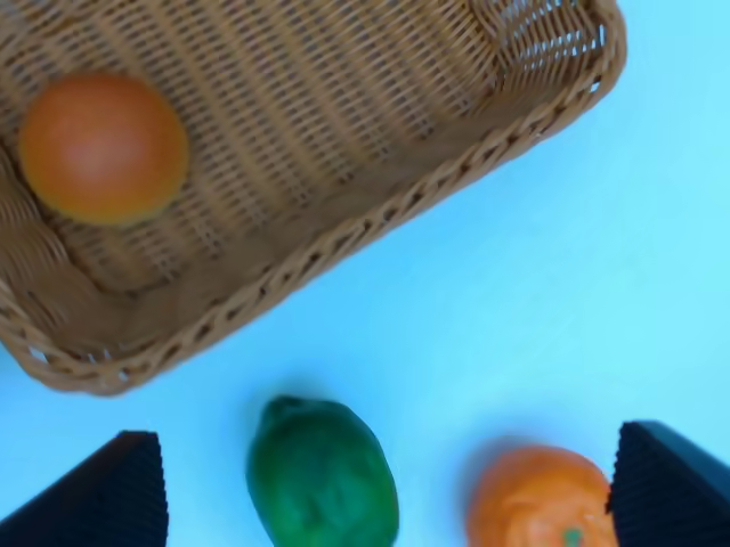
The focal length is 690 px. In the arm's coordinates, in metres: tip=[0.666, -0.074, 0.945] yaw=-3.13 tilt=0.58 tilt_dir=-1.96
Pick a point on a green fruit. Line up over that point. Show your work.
Green fruit: pixel (322, 478)
Where the gripper would land: (267, 398)
Error right in the picture: about 0.018 m
Error up in the picture: about -0.030 m
Picture right, in the arm's axes = (cos(yaw), sin(yaw)) = (cos(-3.13), sin(-3.13)) = (-1.000, -0.012)
Picture up, in the arm's axes = (-sin(yaw), cos(yaw)) = (0.012, -1.000)
Move = error right * picture right + error up * picture up = 0.018 * (-1.000, -0.012) + (-0.030) * (0.012, -1.000) = (-0.018, 0.030) m
Goal = tip + move = (0.666, -0.074) + (-0.018, 0.030) = (0.648, -0.044) m
Distance to move = sqrt((-0.018)^2 + 0.030^2) = 0.035 m
Lined up already (within 0.02 m)? 0.035 >= 0.02, so no
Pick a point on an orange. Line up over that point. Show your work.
Orange: pixel (537, 500)
Where the gripper would land: (267, 398)
Error right in the picture: about 0.111 m
Error up in the picture: about -0.044 m
Picture right, in the arm's axes = (cos(yaw), sin(yaw)) = (cos(-3.13), sin(-3.13)) = (-1.000, -0.012)
Picture up, in the arm's axes = (-sin(yaw), cos(yaw)) = (0.012, -1.000)
Move = error right * picture right + error up * picture up = 0.111 * (-1.000, -0.012) + (-0.044) * (0.012, -1.000) = (-0.112, 0.043) m
Goal = tip + move = (0.666, -0.074) + (-0.112, 0.043) = (0.554, -0.031) m
Distance to move = sqrt((-0.112)^2 + 0.043^2) = 0.120 m
Lined up already (within 0.02 m)? 0.120 >= 0.02, so no
